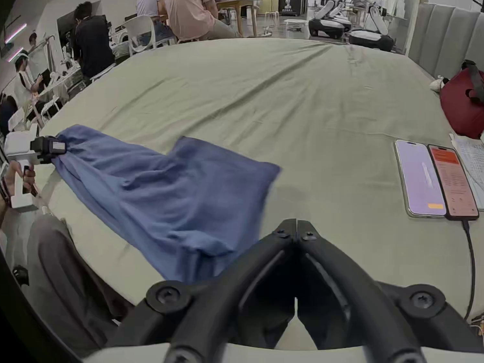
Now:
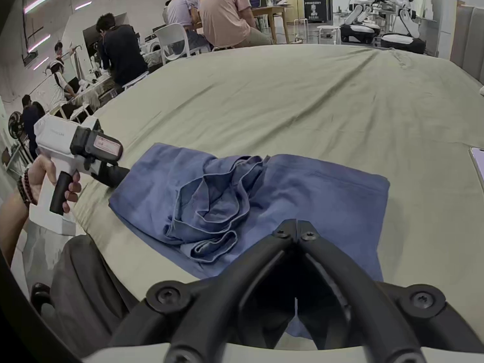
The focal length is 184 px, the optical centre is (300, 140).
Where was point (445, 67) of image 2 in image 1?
[398, 63]
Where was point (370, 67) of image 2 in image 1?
[315, 61]
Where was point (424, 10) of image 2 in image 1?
[396, 8]
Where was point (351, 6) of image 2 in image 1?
[323, 1]
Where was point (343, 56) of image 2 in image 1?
[293, 50]
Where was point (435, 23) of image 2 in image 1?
[405, 21]
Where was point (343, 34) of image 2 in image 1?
[312, 28]
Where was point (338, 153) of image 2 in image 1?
[247, 142]
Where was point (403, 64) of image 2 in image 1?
[352, 59]
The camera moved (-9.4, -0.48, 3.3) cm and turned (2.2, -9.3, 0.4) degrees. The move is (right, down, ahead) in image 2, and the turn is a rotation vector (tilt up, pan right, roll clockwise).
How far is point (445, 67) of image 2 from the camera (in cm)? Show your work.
In image 1: (398, 63)
Lens distortion: too large to triangulate
Depth by eye ≈ 62.5 cm
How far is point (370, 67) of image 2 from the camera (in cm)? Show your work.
In image 1: (315, 61)
Lens distortion: too large to triangulate
Depth by eye ≈ 57.6 cm
